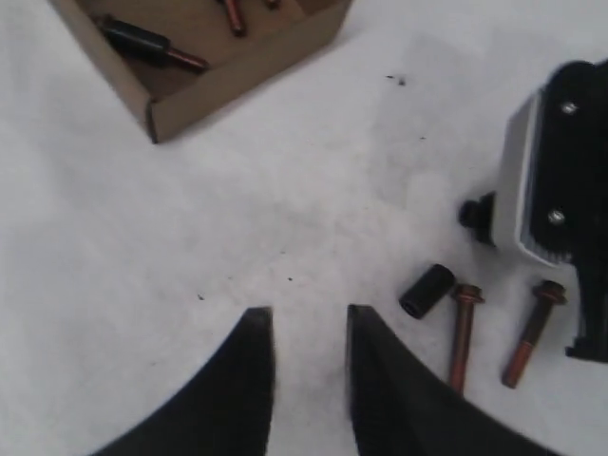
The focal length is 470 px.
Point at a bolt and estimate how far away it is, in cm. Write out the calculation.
Pixel: (549, 294)
Opposite edges: (502, 376), (556, 283)
Span in the image = √((556 − 502)² + (376 − 283)²) = 108 px
Physical span ≈ 6.9 cm
Distance = focal length × physical span / span in the image = 470 × 6.9 / 108 = 30.0 cm
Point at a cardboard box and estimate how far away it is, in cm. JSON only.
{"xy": [167, 99], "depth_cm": 24.2}
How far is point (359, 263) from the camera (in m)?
0.287
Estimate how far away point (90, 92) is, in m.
0.279
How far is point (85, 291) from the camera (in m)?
0.248
